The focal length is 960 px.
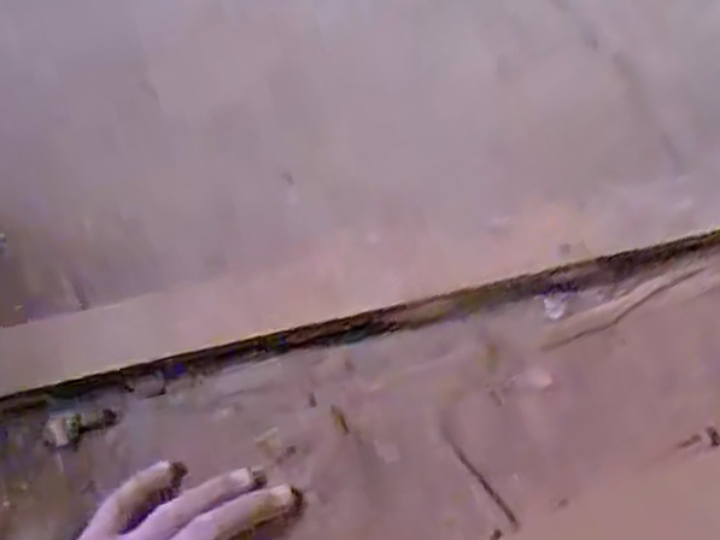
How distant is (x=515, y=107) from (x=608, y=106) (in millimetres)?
78

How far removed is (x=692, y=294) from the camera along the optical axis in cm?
61.8

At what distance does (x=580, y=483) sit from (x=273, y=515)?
18.8 cm

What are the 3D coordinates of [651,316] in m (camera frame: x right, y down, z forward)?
(0.185, 0.030, 0.616)

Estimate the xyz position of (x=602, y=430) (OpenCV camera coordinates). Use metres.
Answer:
(0.149, 0.100, 0.592)

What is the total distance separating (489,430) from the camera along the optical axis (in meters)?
0.593

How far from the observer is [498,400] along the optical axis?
60.1 cm

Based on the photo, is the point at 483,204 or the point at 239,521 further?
the point at 483,204

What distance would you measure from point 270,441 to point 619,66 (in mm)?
335

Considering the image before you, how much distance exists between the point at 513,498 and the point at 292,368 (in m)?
0.156

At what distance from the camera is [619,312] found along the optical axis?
2.035 ft

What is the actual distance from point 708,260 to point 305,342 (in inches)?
10.37

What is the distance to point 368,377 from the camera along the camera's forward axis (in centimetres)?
59.9

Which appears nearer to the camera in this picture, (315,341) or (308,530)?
(308,530)

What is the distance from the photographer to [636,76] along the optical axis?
658 mm

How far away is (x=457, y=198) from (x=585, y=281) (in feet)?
0.326

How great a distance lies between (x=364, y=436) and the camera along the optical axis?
58.7 centimetres

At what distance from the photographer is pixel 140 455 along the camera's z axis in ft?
1.850

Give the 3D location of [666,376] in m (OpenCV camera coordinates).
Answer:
(0.190, 0.067, 0.600)

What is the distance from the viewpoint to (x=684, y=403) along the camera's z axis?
0.592 m
